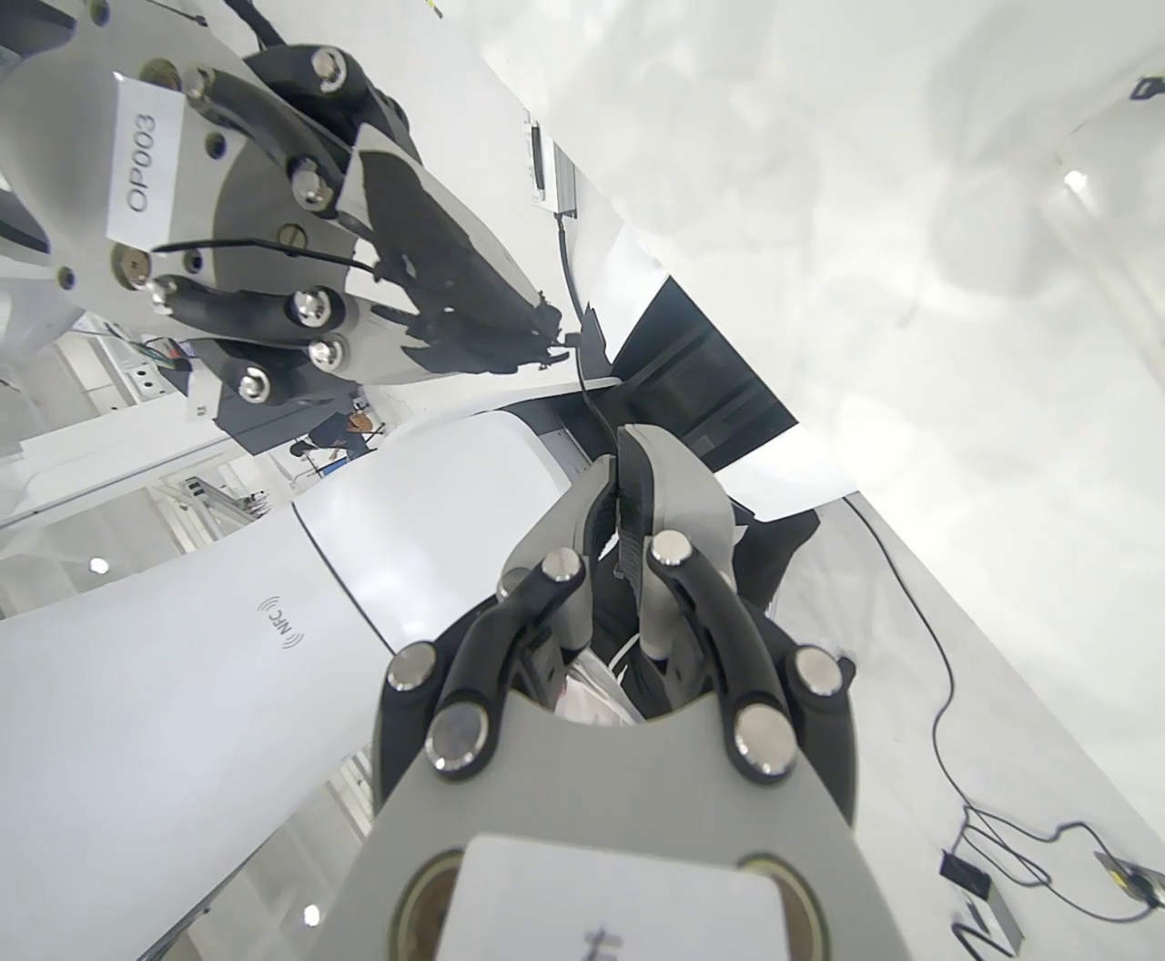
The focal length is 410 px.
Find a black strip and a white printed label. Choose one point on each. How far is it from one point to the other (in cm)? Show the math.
Black strip: at (361, 612), depth ≈ 30.2 cm
White printed label: at (147, 138), depth ≈ 11.3 cm
Gap across the image ≈ 21.7 cm
Depth gap = 30.2 - 11.3 = 18.9 cm
Total distance = sqrt(gap across the image^2 + depth gap^2) = sqrt(21.7^2 + 18.9^2) = 28.8 cm
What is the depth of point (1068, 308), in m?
0.149
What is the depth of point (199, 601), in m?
0.277
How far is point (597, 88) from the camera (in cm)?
24.0
